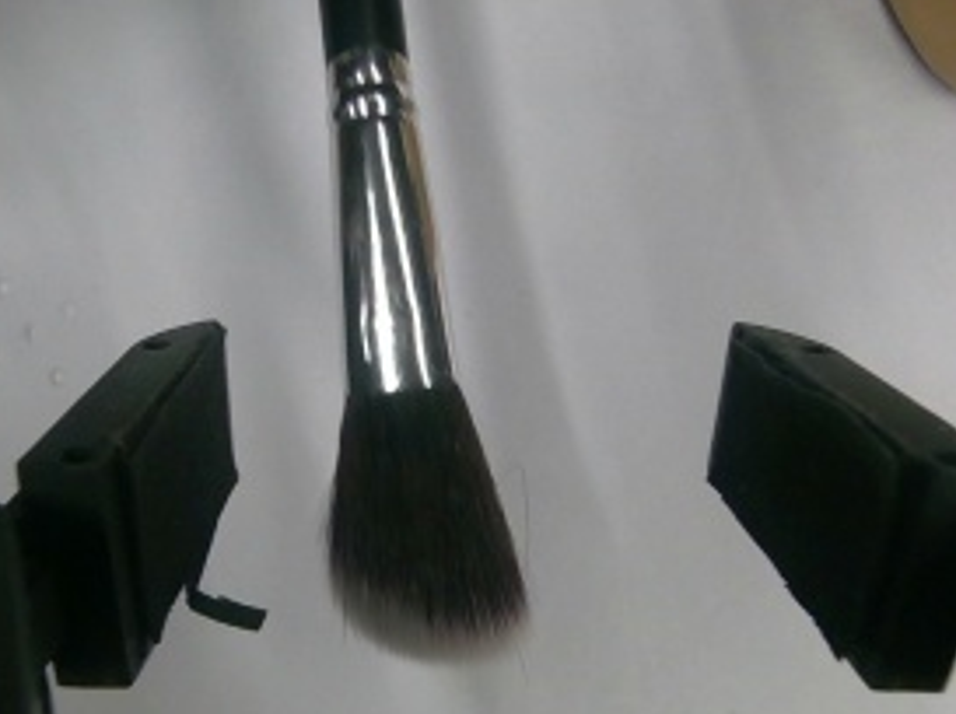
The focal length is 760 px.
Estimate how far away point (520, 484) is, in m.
0.18
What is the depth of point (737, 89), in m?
0.17
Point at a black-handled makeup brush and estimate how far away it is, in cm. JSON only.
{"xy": [425, 572], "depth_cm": 9.6}
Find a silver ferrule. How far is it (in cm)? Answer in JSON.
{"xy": [390, 250], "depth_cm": 9.1}
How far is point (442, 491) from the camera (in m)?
0.10
